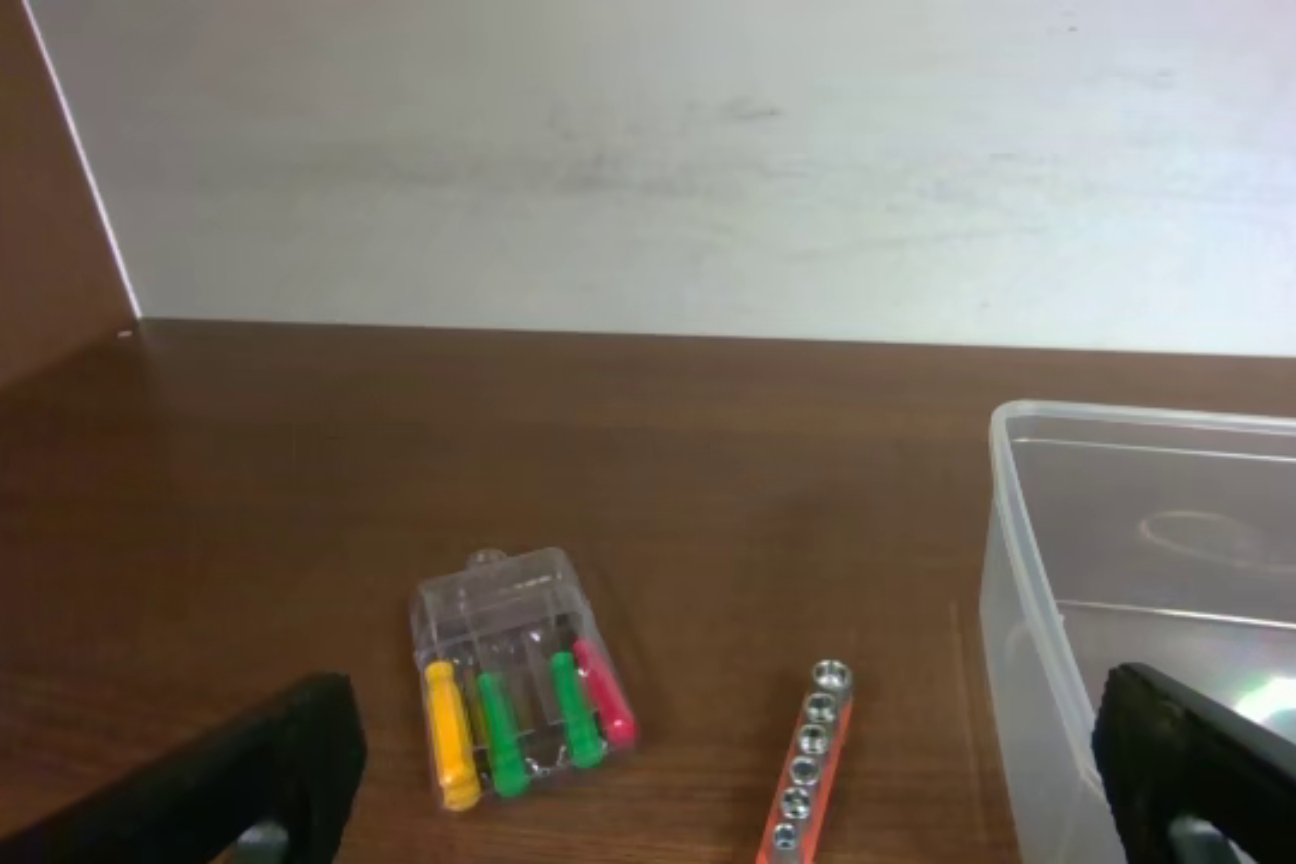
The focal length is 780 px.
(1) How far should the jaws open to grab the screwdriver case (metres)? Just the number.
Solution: 0.072
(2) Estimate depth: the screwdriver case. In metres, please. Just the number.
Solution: 0.302
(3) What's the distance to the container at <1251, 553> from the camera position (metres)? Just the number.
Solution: 0.331
